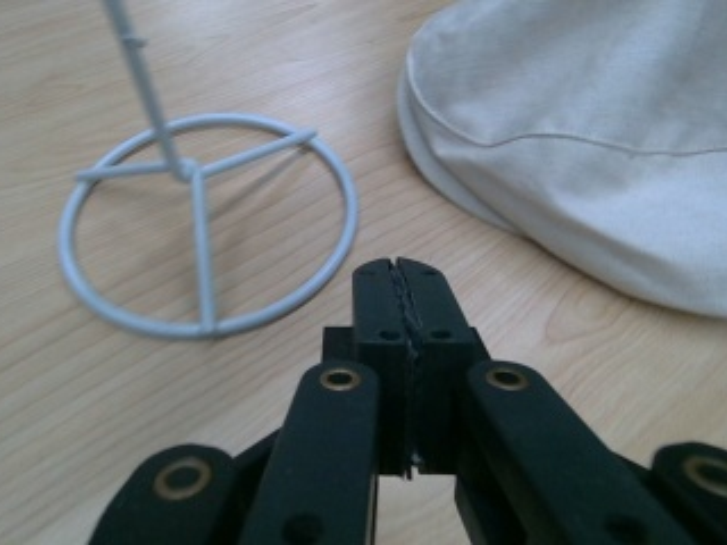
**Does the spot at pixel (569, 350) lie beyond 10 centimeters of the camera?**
yep

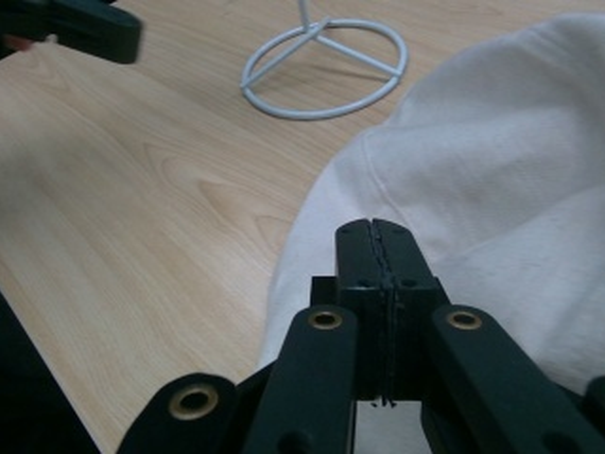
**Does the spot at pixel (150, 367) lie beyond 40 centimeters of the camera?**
nope

